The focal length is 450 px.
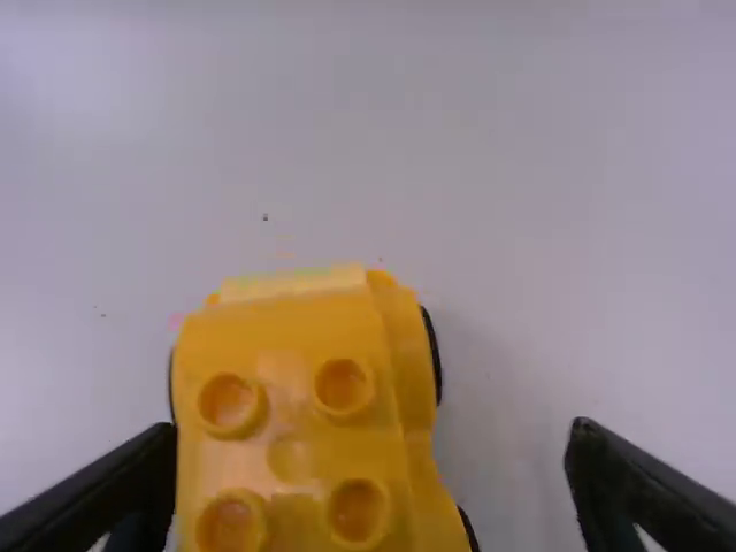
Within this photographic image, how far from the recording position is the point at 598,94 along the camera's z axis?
0.581ft

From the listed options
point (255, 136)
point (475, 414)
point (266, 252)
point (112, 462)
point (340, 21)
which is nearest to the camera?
point (112, 462)

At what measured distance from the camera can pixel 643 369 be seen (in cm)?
12.8

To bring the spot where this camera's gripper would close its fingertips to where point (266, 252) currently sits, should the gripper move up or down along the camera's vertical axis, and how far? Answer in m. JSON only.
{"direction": "up", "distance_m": 0.044}

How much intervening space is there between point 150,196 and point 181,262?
30mm

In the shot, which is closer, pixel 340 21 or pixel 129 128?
pixel 129 128

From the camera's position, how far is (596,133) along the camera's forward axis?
16.8 cm

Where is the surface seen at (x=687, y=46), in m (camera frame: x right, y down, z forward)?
(0.136, -0.100, 0.191)

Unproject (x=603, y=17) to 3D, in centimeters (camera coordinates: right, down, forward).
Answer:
(10.4, -11.8, 19.9)

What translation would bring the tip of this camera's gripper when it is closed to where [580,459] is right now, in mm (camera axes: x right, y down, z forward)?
(41, 0, -6)

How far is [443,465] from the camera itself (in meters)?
0.12

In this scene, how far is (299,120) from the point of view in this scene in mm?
169

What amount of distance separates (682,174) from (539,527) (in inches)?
5.15

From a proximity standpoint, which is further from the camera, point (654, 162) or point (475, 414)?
point (654, 162)

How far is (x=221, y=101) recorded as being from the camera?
173mm

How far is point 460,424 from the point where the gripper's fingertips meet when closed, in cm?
3.5

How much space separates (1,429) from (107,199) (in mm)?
75

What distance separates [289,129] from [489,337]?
10.4 centimetres

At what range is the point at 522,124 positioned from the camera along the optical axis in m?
0.17

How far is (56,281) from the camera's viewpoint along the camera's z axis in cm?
13.8

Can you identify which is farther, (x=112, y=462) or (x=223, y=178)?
(x=223, y=178)

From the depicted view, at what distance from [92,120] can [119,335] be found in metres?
0.09

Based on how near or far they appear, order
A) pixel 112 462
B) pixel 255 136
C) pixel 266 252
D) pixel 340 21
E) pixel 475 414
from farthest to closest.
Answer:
pixel 340 21, pixel 255 136, pixel 266 252, pixel 475 414, pixel 112 462

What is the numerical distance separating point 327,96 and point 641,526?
16.3 centimetres

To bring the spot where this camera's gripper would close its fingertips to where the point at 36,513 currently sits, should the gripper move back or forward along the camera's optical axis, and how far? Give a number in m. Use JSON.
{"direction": "back", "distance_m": 0.035}

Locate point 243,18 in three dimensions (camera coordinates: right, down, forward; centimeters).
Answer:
(-5.5, -11.5, 19.6)

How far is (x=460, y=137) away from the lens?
0.17 meters
